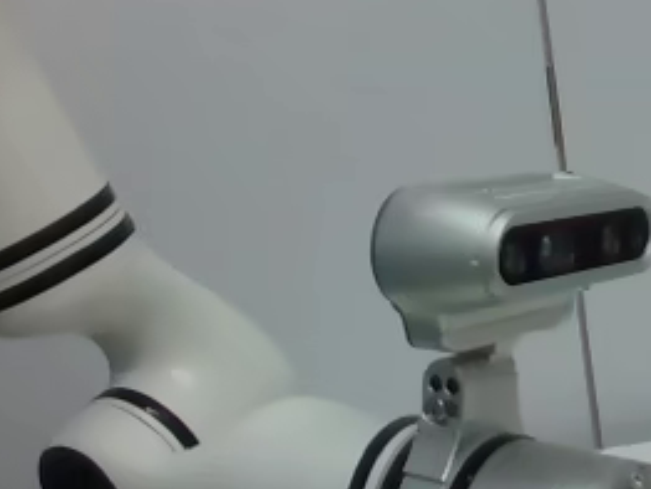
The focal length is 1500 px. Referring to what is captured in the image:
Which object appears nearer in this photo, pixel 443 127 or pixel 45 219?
pixel 45 219

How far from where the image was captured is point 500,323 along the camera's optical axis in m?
0.49

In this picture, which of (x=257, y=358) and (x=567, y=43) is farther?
(x=567, y=43)

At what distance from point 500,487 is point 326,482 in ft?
0.23

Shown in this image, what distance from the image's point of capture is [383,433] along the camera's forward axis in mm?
525

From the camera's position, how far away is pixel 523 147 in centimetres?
84.8

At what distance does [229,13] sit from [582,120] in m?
0.20

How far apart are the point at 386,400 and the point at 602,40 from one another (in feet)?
0.80

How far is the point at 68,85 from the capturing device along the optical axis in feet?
2.81

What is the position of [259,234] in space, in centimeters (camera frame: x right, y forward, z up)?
(-3.7, 86.7, 0.6)

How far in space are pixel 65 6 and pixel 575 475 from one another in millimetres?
480

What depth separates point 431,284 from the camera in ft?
1.55

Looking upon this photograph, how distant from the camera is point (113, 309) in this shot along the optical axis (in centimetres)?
56.4

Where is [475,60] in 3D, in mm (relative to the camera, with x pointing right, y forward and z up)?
(84, 839, 103)

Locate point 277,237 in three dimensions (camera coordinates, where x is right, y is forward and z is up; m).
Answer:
(-0.027, 0.866, 0.004)

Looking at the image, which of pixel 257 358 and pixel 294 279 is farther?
pixel 294 279

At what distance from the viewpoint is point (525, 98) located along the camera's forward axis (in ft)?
2.76

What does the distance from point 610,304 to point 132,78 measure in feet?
0.98

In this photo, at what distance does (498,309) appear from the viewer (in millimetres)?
477

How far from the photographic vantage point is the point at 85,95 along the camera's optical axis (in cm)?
85.7
